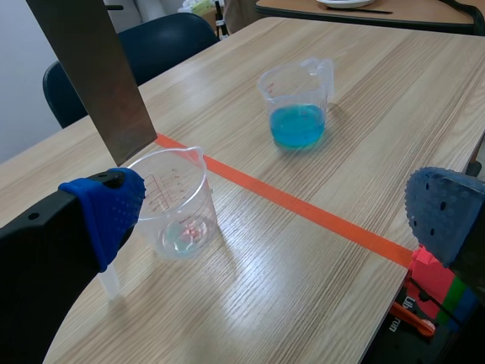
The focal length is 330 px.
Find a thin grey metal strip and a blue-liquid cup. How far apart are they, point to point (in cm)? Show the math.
Thin grey metal strip: at (67, 27), depth ≈ 20.1 cm
Blue-liquid cup: at (303, 77), depth ≈ 46.2 cm
Gap in the image plane ≈ 19.1 cm
Depth gap = 46.2 - 20.1 = 26.1 cm
Distance = √(gap in the image plane² + depth gap²) = √(19.1² + 26.1²) = 32.3 cm
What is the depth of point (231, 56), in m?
0.739
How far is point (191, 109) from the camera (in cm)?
58.4
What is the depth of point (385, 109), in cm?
48.8
